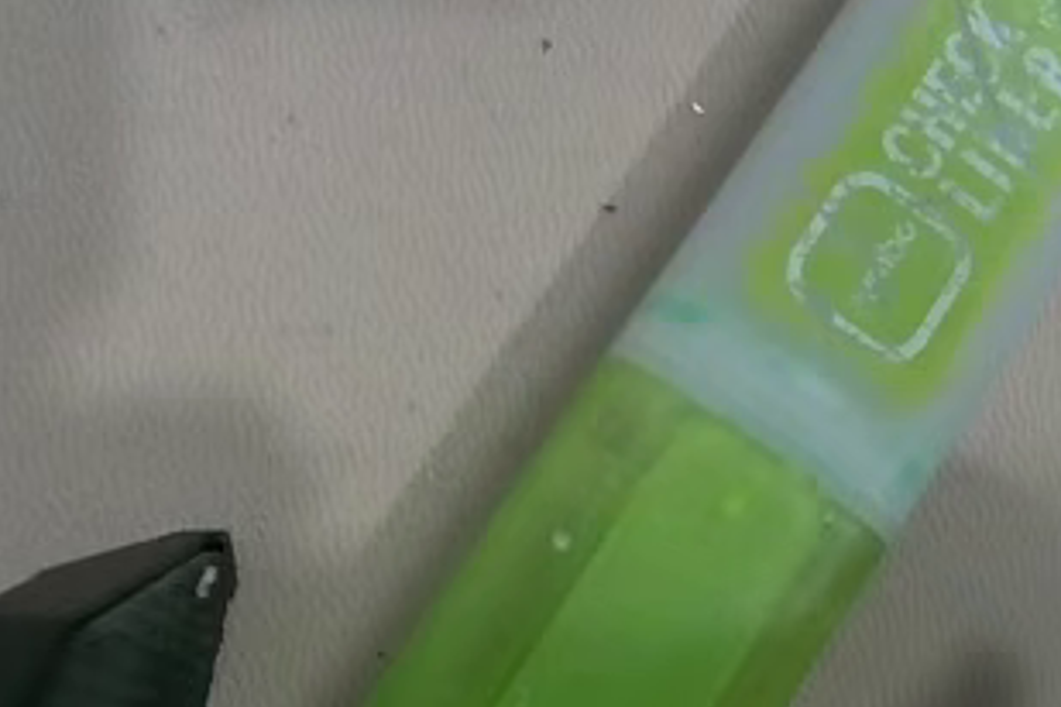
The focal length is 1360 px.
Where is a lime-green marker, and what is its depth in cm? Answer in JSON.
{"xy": [660, 574], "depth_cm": 9.0}
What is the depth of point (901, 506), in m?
0.095
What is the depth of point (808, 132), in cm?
9.7
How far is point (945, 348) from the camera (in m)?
0.095
